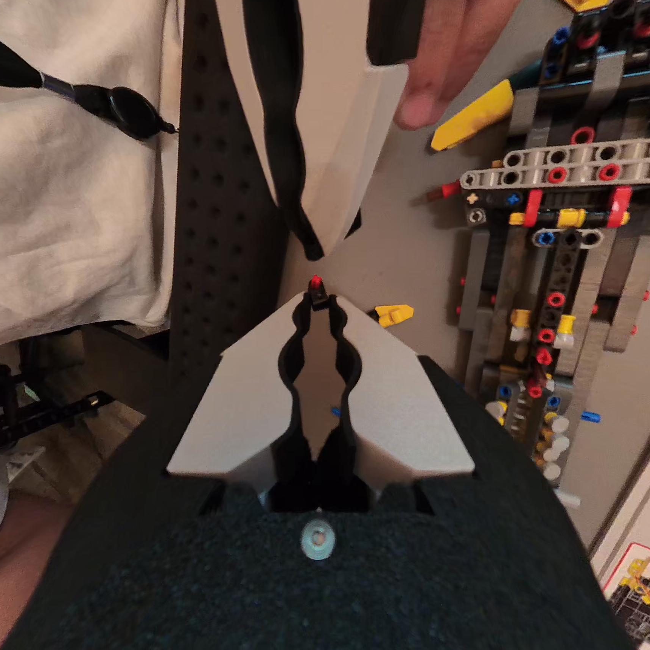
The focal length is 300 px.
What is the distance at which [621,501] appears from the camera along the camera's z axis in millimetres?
167

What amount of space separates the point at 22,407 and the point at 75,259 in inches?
94.31

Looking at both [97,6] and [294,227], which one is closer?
[294,227]

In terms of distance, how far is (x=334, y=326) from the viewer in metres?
0.131

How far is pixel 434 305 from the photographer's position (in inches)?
7.37

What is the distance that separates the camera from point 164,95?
0.751ft

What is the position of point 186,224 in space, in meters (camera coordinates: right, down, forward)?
(-0.106, -0.077, 0.232)

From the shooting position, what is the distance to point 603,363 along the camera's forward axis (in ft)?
0.514

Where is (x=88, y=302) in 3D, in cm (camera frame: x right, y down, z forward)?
(-20.9, -2.0, 26.9)

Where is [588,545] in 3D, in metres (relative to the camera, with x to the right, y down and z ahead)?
(0.157, 0.131, 0.180)

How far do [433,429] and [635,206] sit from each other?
5.18 inches

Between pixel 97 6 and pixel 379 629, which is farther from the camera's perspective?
pixel 97 6

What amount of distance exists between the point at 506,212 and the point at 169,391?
307mm

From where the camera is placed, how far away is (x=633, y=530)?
16.6cm

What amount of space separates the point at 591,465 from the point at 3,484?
410 millimetres

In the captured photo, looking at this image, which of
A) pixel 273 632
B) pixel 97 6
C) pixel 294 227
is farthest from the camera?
pixel 97 6

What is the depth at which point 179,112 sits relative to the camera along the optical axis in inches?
9.15

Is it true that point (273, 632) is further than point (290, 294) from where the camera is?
No

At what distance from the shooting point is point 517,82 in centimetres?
14.4

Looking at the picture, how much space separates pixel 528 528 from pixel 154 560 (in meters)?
0.063

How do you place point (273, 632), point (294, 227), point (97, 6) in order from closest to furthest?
point (273, 632) → point (294, 227) → point (97, 6)

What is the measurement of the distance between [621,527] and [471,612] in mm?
204

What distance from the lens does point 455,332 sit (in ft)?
0.609
